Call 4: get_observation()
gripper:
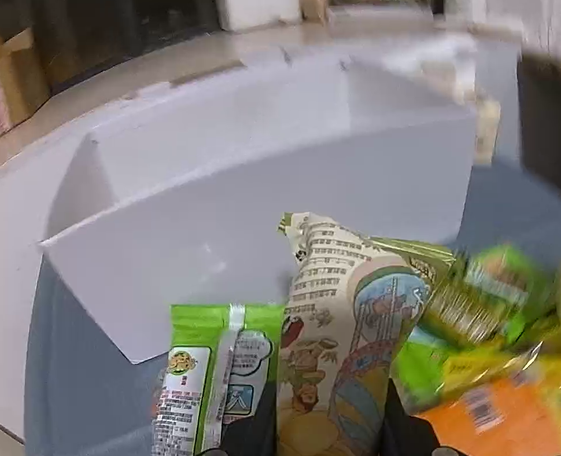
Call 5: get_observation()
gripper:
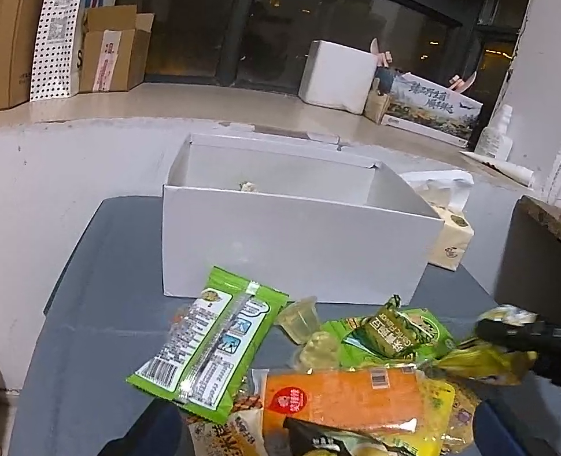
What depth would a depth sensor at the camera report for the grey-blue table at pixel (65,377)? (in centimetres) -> 23.8 centimeters
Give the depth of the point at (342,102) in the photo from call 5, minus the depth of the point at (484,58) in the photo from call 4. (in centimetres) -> 40.9 centimeters
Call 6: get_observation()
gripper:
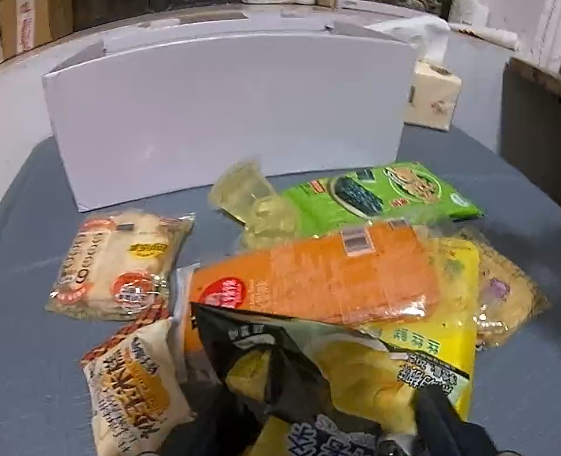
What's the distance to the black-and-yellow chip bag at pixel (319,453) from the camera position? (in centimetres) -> 8.1 centimeters
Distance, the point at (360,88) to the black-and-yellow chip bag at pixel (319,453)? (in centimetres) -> 25.7 centimeters
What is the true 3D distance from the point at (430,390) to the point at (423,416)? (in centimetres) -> 0.9 centimeters
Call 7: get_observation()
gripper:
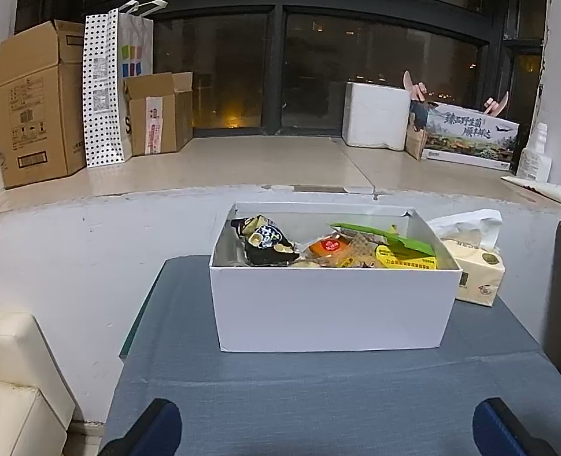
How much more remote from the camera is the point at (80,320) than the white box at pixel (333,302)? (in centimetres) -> 31.3 centimeters
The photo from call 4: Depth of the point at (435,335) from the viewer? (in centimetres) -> 19.5 centimeters
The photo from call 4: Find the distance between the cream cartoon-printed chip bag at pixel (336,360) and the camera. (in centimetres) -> 9.1 centimeters
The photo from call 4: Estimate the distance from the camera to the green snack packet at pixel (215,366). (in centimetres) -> 18.0 centimeters
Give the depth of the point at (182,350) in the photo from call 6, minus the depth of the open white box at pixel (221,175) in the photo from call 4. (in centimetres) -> -2.6 centimeters
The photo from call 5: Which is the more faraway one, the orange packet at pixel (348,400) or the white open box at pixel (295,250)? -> the white open box
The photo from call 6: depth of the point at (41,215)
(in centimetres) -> 26.8 centimeters
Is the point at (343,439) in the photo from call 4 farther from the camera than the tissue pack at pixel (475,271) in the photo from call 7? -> no
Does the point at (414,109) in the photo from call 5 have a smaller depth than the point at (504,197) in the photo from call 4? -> no
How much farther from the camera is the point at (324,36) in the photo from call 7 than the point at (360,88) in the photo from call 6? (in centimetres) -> 73.6 centimeters
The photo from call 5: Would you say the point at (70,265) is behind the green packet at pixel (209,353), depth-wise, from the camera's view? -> yes
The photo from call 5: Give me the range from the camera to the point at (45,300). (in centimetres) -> 59.8 centimeters
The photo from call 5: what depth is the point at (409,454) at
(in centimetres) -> 18.9 centimeters
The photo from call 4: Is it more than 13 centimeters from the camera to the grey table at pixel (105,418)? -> yes
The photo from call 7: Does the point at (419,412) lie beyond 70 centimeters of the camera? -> no
